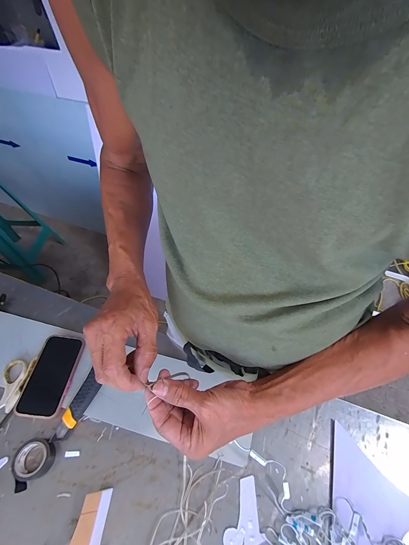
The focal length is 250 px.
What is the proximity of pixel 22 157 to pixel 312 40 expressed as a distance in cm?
198.5

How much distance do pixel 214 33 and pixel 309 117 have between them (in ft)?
0.229

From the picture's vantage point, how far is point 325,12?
0.379 ft

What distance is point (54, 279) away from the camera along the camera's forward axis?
1.543 meters

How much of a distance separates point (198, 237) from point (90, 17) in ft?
0.610

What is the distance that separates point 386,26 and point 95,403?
55.8 cm

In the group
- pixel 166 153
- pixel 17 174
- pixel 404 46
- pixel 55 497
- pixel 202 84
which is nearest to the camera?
pixel 404 46

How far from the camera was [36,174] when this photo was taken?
5.304 feet

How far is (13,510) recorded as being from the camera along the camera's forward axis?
36.2 cm

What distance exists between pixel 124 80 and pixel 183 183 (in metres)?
0.090

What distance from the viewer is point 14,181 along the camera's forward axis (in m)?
1.588

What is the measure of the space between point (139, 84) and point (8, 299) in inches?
23.76

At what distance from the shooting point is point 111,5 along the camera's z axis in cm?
18.4

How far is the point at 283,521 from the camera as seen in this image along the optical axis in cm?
32.9

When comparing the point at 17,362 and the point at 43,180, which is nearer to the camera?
the point at 17,362

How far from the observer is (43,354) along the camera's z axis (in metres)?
0.488

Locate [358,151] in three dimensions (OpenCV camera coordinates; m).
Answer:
(0.093, -0.071, 0.150)

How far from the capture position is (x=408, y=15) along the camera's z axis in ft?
0.366

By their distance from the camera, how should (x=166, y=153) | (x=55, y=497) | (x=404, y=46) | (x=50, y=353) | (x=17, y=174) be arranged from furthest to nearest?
(x=17, y=174)
(x=50, y=353)
(x=55, y=497)
(x=166, y=153)
(x=404, y=46)

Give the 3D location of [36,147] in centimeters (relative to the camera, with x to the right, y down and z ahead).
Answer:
(-100.9, -74.3, 159.2)

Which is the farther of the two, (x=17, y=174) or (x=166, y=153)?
(x=17, y=174)

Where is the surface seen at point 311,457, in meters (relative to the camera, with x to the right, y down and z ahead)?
(0.178, 0.308, 0.377)

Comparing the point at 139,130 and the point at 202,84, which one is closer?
the point at 202,84
